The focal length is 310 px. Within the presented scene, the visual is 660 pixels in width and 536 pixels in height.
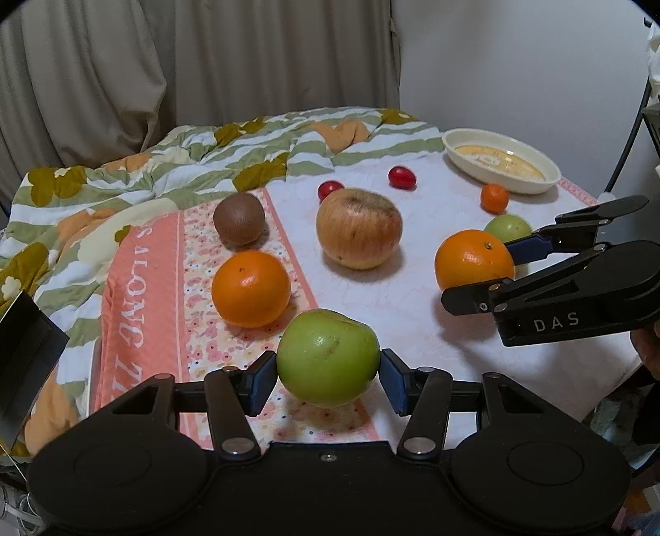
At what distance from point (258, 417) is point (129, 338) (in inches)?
5.23

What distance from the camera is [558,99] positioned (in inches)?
23.75

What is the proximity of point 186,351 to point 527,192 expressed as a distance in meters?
0.439

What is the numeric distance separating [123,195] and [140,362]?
2.575ft

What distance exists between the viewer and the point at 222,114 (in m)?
1.244

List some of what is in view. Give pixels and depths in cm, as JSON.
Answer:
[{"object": "green apple", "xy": [327, 356], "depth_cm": 13.2}]

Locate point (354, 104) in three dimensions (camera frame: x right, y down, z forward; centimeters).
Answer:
(13.0, -98.4, 144.9)

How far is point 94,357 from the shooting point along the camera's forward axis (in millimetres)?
166

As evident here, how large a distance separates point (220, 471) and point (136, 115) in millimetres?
1407

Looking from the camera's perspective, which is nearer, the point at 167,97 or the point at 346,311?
the point at 346,311

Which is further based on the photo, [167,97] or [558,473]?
[167,97]

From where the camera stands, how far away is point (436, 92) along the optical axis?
1.094 meters

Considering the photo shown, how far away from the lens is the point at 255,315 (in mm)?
208

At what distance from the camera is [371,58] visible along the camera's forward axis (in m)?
1.239

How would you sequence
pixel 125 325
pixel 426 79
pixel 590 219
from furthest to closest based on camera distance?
pixel 426 79 → pixel 125 325 → pixel 590 219

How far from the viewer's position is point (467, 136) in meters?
0.454

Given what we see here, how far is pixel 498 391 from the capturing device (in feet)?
0.280

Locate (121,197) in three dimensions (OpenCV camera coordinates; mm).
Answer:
(-619, -267, 732)
